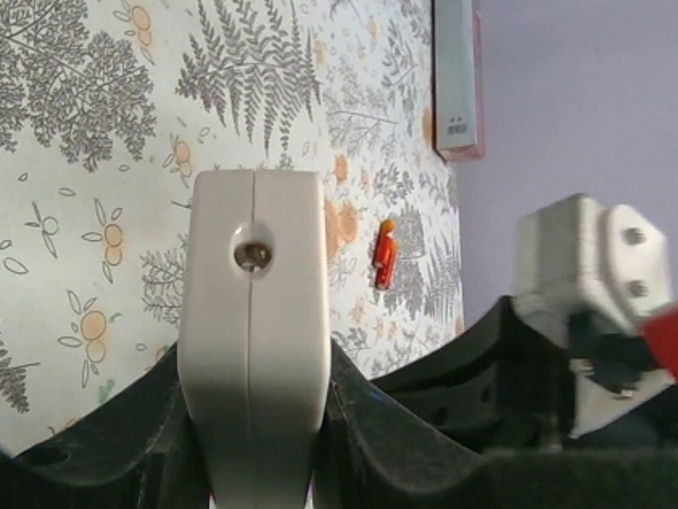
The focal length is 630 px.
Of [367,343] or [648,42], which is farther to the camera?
[648,42]

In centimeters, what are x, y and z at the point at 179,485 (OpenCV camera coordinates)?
(-2.2, 3.2, 8.5)

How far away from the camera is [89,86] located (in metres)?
0.233

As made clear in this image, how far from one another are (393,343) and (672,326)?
1.199ft

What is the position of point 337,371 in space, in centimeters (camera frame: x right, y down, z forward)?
(0.0, 2.1, 11.3)

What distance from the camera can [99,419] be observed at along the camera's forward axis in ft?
0.285

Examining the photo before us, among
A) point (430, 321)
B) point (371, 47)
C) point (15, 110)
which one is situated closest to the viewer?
point (15, 110)

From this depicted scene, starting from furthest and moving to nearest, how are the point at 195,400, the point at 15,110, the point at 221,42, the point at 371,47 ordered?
the point at 371,47
the point at 221,42
the point at 15,110
the point at 195,400

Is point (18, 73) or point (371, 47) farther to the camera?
point (371, 47)

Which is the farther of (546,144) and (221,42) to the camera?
(546,144)

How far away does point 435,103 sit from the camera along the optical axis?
673mm

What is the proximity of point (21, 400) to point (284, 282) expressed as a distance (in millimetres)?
155

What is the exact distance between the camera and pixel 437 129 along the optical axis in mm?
667

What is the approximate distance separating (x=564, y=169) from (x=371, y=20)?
344 mm

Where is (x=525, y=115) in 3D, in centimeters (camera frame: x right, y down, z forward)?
(21.8, -16.4, 77.4)

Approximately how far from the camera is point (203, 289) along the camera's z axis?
85 millimetres

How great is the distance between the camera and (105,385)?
233 millimetres

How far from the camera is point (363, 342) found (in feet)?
1.559

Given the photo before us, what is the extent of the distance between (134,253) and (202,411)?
17.9 cm

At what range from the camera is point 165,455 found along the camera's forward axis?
0.075 m

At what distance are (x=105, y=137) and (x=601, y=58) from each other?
656 millimetres

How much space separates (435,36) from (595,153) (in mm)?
228

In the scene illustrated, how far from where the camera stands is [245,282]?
86 millimetres
